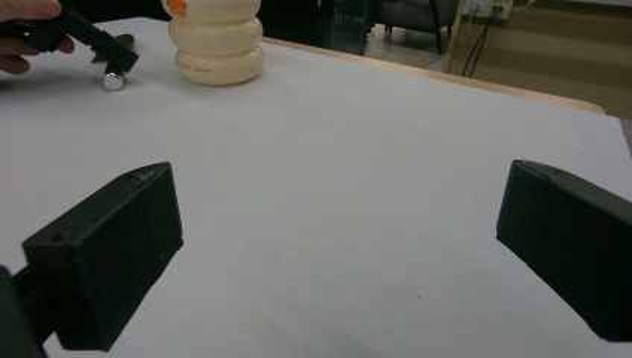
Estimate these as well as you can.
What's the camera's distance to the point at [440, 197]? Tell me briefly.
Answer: The point at [440, 197] sits 213 mm from the camera.
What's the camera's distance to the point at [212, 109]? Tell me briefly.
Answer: The point at [212, 109] sits 317 mm from the camera.
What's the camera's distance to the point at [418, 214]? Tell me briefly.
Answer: The point at [418, 214] sits 199 mm from the camera.
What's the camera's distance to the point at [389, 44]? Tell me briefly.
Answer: The point at [389, 44] sits 3333 mm from the camera.
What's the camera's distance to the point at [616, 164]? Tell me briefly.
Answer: The point at [616, 164] sits 254 mm from the camera.
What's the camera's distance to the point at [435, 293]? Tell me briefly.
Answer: The point at [435, 293] sits 153 mm from the camera.
